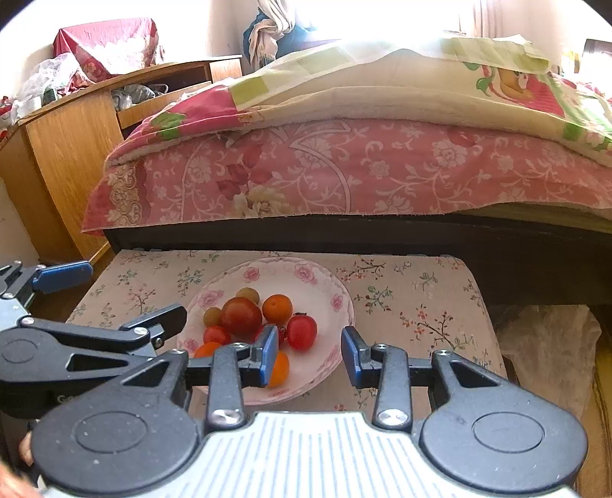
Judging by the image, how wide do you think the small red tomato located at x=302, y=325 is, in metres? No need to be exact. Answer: 0.03 m
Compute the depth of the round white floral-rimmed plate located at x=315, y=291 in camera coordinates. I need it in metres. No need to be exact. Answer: 0.32 m
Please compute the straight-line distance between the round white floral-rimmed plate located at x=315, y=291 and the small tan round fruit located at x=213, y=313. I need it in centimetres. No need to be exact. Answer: 11 cm
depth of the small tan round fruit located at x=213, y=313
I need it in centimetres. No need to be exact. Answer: 29 cm
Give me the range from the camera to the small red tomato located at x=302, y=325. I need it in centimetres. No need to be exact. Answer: 27 cm
